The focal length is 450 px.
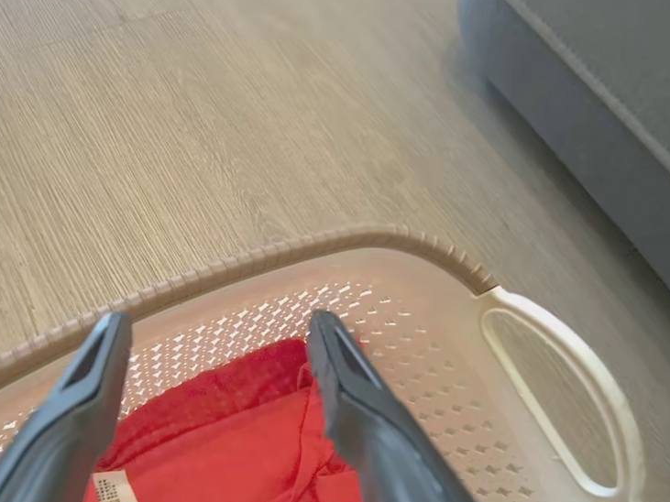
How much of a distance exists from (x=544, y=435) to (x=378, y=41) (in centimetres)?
46.2

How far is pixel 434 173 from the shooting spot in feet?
1.611

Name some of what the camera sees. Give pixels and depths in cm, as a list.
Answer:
- clothing (238,483): 26.0 cm

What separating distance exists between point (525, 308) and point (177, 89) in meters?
0.361

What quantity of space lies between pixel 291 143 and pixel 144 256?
0.185 m

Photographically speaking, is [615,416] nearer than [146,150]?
Yes

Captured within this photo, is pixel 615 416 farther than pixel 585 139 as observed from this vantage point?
No

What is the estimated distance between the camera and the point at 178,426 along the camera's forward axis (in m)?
0.272

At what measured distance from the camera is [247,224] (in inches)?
15.30

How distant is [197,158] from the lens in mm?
398

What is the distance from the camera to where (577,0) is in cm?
40.4

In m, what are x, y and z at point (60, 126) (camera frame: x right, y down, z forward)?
(-0.242, -0.113, 0.360)

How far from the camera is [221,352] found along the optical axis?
0.272m

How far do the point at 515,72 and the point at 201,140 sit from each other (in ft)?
1.023

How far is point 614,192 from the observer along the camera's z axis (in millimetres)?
471

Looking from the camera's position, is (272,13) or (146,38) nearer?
(146,38)

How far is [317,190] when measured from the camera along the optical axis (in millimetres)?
431

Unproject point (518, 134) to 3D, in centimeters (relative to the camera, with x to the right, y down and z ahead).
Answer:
(19.9, -13.1, 55.8)
